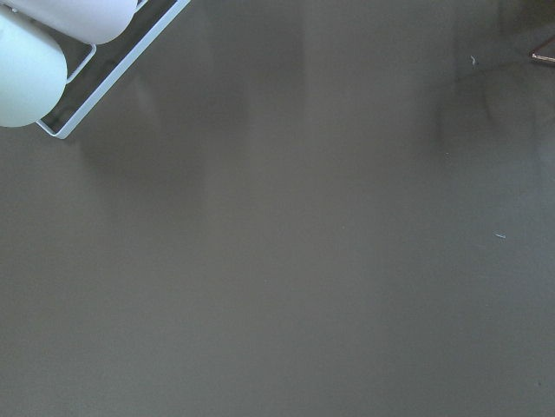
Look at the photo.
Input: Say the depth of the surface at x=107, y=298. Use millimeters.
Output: 368 mm
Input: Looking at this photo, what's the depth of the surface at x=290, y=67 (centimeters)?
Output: 37.0 cm
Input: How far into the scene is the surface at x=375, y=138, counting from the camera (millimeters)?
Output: 369 mm
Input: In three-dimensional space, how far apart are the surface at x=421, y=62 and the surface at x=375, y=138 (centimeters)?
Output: 8.2 cm
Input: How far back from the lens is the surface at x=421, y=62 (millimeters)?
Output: 370 mm
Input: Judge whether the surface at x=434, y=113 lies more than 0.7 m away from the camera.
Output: no
